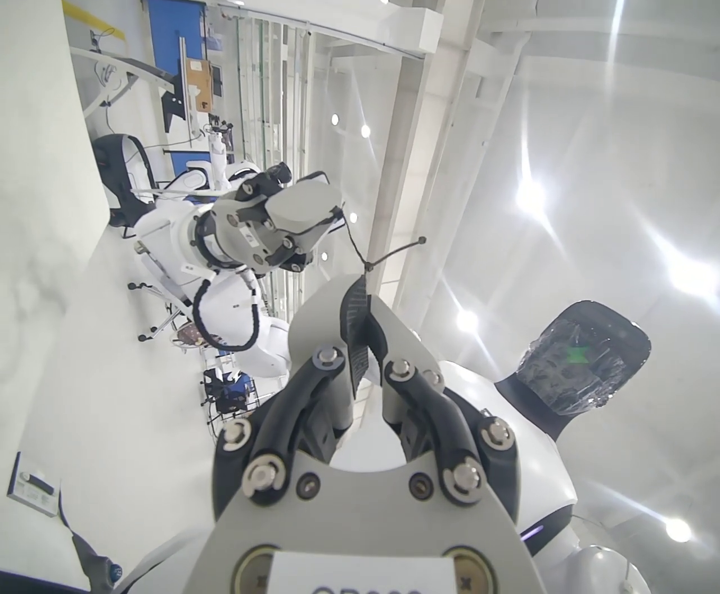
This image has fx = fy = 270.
### Nearer to camera: the spot at pixel [352, 133], or the spot at pixel [142, 471]?
Should be the spot at pixel [142, 471].

### Nearer to camera: the spot at pixel [497, 30], or the spot at pixel [107, 296]?
Should be the spot at pixel [107, 296].

### Nearer to camera: the spot at pixel [563, 326], or the spot at pixel [211, 93]?
Should be the spot at pixel [563, 326].

### Calculate the distance from the spot at pixel [563, 326] to the spot at pixel [142, 471]. Round it.
Estimated: 2.8 m.

### Give an estimate of the distance between the spot at pixel [152, 532] and the spot at pixel [211, 93]. Round it.
Estimated: 3.2 m.

### What's the distance to the spot at pixel [152, 532] from the camera position? Round it.
Roughly 1.8 m.

### Length of the straight line joining the spot at pixel [352, 133] and the spot at pixel [497, 30]? Round it.
Looks like 2.7 m.

